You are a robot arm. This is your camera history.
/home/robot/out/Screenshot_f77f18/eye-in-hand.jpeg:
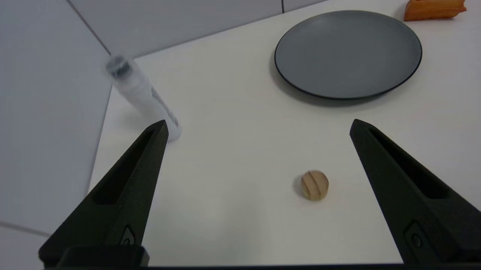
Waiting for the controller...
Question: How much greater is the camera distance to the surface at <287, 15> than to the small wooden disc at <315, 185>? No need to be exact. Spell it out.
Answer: Twenty-five centimetres.

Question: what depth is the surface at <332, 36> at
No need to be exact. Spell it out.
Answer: Forty-four centimetres.

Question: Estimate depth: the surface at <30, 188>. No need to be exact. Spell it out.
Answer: Twenty-nine centimetres.

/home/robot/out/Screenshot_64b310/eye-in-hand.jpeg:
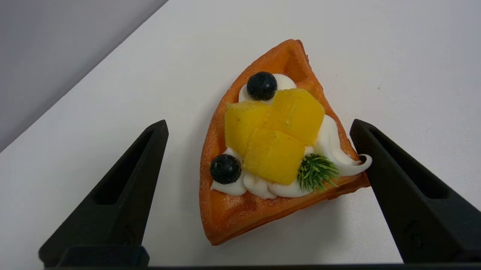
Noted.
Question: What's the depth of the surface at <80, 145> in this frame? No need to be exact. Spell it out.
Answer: Seventeen centimetres.

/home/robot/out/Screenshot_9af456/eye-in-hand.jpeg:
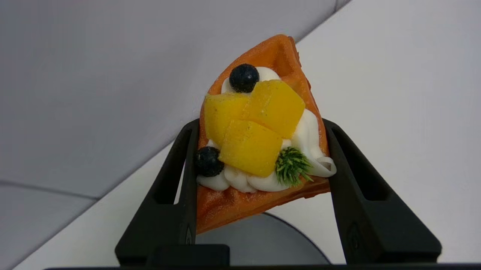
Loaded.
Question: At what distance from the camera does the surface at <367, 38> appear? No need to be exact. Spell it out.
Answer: Thirty-two centimetres.

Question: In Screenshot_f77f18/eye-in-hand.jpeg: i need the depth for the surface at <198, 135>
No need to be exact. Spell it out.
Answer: Thirty-nine centimetres.

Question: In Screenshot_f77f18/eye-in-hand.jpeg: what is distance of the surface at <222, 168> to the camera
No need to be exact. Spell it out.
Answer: Thirty-five centimetres.

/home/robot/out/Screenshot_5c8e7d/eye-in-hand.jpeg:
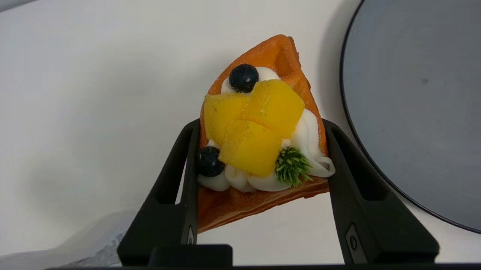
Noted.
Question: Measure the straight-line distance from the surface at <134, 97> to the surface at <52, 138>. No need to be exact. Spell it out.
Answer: Nine centimetres.

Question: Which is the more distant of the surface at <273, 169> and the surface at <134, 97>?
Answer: The surface at <134, 97>.

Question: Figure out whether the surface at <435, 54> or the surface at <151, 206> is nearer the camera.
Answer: The surface at <151, 206>.

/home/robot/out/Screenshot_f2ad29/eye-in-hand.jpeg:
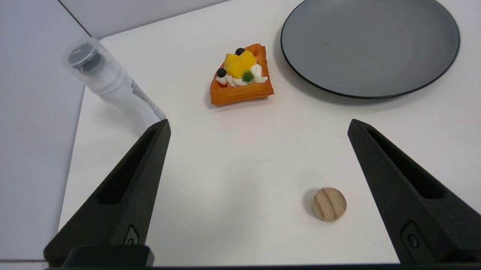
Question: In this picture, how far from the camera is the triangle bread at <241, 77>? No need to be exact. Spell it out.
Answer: Thirty-one centimetres.

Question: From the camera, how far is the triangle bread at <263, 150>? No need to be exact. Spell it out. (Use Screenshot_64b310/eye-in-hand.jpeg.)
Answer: Nine centimetres.

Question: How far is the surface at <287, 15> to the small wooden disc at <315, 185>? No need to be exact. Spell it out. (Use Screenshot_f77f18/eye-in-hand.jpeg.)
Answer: Forty-one centimetres.

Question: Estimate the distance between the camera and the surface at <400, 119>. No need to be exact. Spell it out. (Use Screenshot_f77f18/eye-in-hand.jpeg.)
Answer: Thirty-three centimetres.

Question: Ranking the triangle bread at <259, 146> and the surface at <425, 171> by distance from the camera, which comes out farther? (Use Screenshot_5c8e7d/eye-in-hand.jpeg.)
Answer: The surface at <425, 171>.

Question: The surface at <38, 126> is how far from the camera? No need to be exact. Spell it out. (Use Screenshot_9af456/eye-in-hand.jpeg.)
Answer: Nineteen centimetres.

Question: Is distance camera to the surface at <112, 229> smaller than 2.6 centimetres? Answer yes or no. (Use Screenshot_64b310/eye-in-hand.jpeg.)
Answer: No.

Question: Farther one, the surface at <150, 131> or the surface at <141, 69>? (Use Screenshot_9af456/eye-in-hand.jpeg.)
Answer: The surface at <150, 131>.

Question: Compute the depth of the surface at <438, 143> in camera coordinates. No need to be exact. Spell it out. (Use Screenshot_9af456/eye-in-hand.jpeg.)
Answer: Twenty-six centimetres.

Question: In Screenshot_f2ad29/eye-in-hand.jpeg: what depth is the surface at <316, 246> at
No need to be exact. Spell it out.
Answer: Twenty-four centimetres.

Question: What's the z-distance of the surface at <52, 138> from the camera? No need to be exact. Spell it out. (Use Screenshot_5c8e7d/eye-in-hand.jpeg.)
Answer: Twenty-four centimetres.

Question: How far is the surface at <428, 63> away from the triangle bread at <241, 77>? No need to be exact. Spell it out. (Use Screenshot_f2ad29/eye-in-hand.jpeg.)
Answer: Twenty-four centimetres.

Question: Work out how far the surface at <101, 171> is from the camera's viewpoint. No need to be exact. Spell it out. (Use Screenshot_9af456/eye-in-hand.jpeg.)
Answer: Twenty-seven centimetres.

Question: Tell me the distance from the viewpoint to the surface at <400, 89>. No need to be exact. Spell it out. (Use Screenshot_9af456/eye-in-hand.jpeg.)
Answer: Twenty-nine centimetres.

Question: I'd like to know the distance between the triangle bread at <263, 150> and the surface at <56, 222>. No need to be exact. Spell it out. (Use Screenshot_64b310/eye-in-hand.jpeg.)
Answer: Fifteen centimetres.

